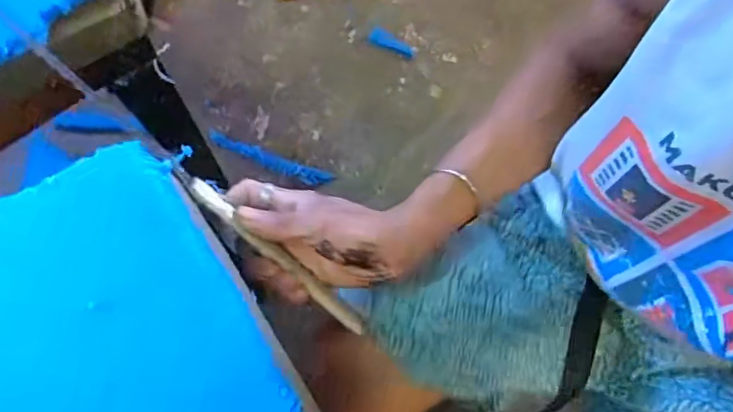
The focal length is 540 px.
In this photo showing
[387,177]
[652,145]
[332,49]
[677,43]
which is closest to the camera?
[677,43]

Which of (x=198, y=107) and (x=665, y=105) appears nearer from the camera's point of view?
(x=665, y=105)

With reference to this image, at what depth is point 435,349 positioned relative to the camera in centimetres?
47.3

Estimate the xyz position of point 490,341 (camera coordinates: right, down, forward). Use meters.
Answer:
(0.113, 0.124, 0.490)

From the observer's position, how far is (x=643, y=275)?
1.237 ft

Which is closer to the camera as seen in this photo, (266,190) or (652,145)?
(652,145)

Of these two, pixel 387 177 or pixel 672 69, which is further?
pixel 387 177

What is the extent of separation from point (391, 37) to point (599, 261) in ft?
1.891

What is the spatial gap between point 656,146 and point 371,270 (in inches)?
7.46

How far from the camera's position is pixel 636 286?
387mm

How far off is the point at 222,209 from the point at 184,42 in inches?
25.53

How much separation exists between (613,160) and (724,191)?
0.064 metres

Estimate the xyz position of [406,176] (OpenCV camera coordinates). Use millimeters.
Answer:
(60, -44, 799)

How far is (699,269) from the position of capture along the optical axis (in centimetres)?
31.8

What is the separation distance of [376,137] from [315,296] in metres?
0.478

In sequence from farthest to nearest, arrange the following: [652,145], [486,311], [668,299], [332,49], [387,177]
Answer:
1. [332,49]
2. [387,177]
3. [486,311]
4. [668,299]
5. [652,145]

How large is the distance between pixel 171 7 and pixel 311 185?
16.16 inches

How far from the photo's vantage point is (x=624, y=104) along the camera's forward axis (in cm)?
28.3

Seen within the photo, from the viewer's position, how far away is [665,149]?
10.55 inches

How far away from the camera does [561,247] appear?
492mm

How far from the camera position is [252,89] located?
85.6 cm

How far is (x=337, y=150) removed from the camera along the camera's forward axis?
82.0 cm

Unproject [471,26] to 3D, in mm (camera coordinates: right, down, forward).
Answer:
(173, -296, 889)
